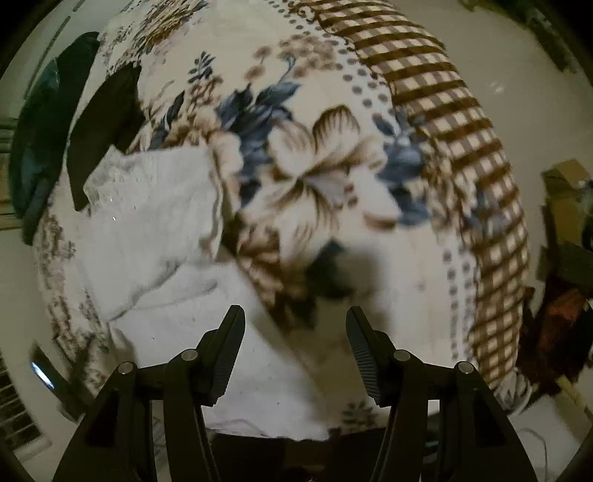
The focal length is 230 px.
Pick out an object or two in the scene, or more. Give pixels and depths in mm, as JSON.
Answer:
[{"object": "blanket", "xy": [326, 156], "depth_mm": 186}]

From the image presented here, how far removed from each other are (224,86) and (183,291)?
250 millimetres

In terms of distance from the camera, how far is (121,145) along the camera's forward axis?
0.269 meters

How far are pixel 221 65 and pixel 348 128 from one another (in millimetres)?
191

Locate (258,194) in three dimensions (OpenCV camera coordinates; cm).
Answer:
(-3.6, -5.6, 21.8)

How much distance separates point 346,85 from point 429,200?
0.131 meters

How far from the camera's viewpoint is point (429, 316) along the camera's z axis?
6.70 inches

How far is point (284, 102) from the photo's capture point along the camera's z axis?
0.191 m

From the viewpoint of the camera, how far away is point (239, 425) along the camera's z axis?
10.57 inches

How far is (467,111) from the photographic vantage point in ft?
0.462

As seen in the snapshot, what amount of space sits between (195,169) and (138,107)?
0.215 metres

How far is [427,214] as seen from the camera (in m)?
0.166

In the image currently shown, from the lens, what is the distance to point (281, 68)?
0.603ft

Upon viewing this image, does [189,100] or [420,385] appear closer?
[420,385]

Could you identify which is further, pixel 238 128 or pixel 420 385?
pixel 238 128

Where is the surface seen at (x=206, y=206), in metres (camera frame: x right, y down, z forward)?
(-0.095, -0.048, 0.227)

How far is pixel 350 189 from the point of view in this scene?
0.612 ft

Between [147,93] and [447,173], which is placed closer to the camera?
[447,173]
